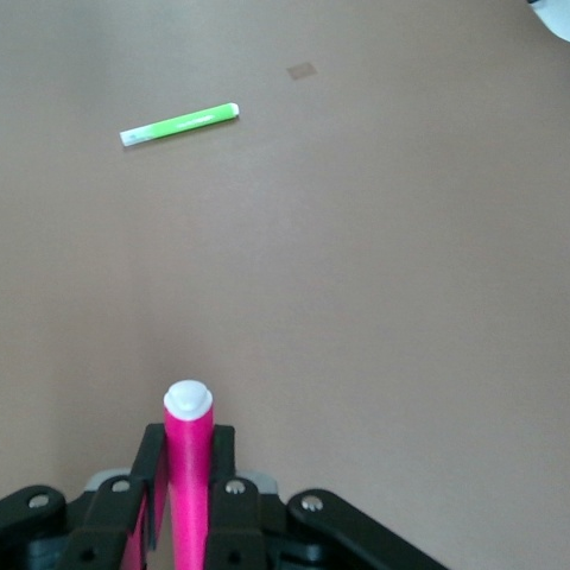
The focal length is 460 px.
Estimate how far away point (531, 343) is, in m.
0.353
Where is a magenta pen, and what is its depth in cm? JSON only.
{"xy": [189, 416], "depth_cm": 14.2}
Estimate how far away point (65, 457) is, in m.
0.351
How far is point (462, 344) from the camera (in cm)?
35.8
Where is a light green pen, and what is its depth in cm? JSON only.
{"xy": [226, 112], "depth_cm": 50.3}
